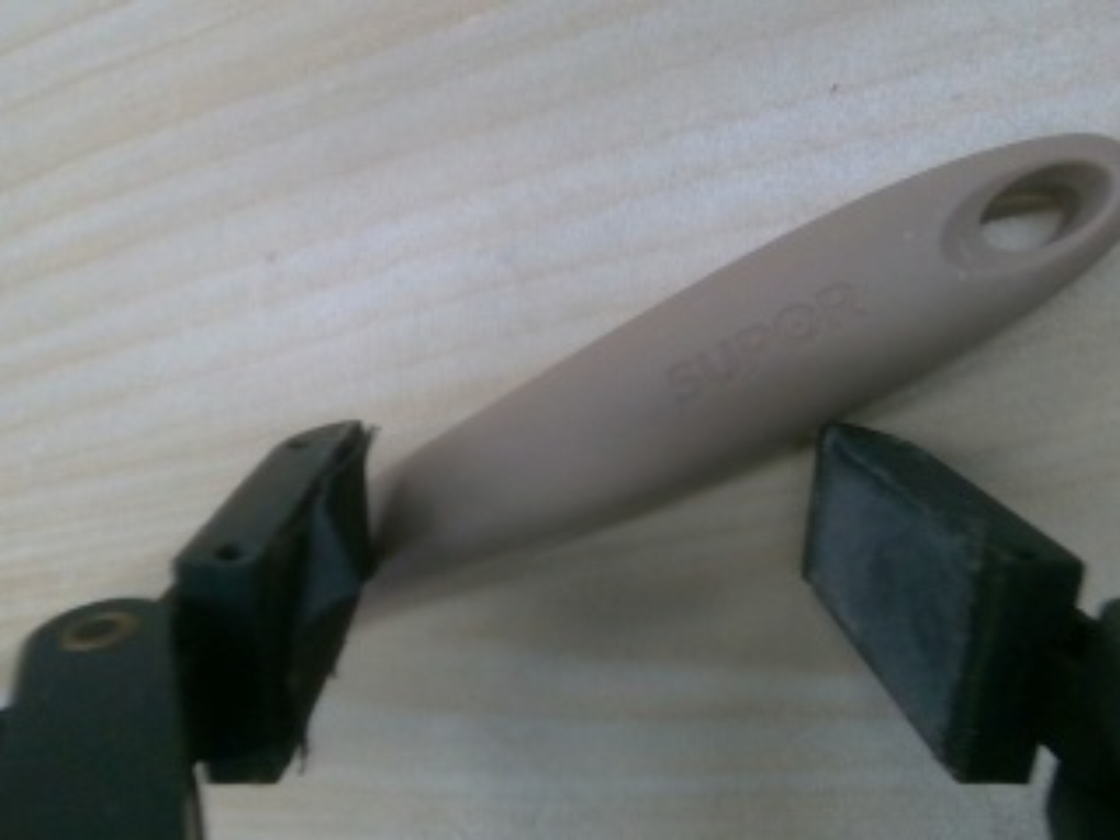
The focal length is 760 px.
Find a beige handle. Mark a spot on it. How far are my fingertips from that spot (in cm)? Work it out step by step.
Where the fingertips would meet: at (580, 464), depth ~ 11.2 cm
Beige handle: at (806, 327), depth ~ 10.8 cm
Forward = object depth - fingertip depth = 10.8 - 11.2 = -0.4 cm
Right of the fingertips ~ 3.2 cm
Down from the fingertips ~ -2.0 cm
Distance = sqrt(forward**2 + right**2 + down**2) = sqrt((-0.4)**2 + 3.2**2 + (-2.0)**2) = 3.8 cm
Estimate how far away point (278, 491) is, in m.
0.083
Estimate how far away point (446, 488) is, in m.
0.107
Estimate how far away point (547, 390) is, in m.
0.099
